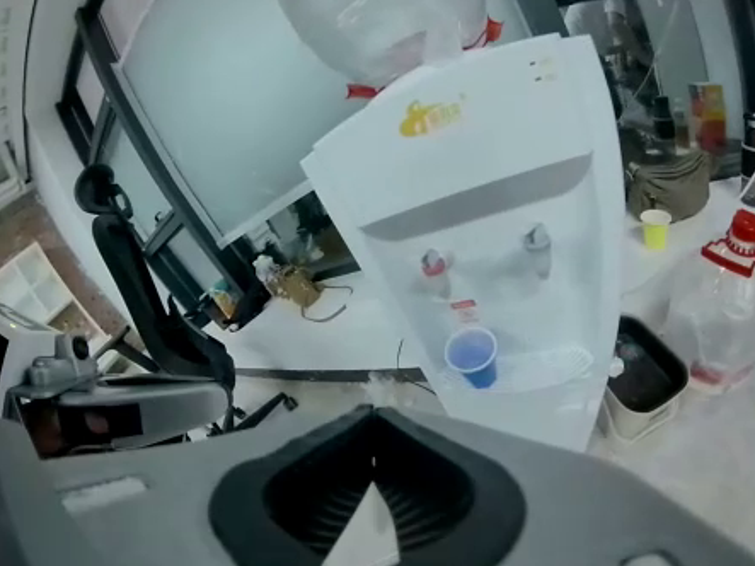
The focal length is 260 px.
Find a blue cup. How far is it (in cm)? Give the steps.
Location: (472, 348)
Endpoints: (445, 358), (495, 358)
Apparent size = 495 - 445 = 50 px
Actual size: about 7.0 cm
Distance from the camera = focal length * actual size / apparent size = 260 * 7.0 / 50 = 36.4 cm
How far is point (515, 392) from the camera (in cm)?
34.2
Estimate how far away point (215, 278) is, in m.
1.857
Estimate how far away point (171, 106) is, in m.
0.929
